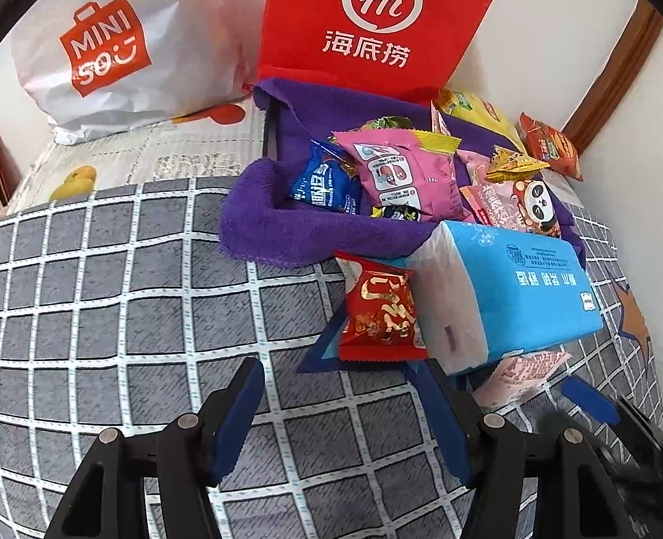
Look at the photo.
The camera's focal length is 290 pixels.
> Between pixel (135, 214) and pixel (169, 108), what's the distance (meters)?
0.152 m
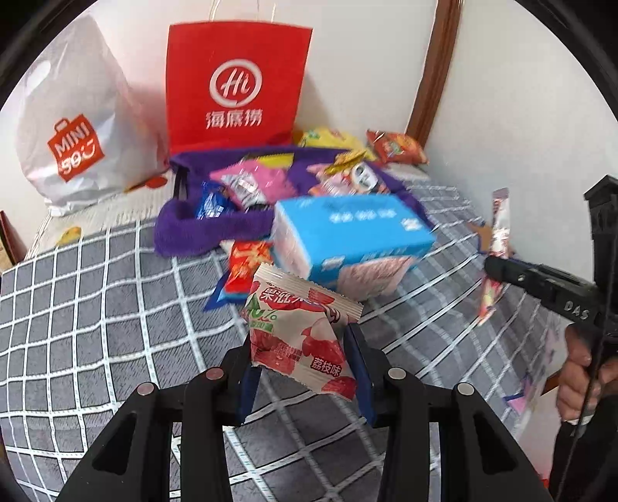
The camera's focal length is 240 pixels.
> Between pixel (121, 382) and pixel (435, 319), what's the distance (meters)?
0.302 m
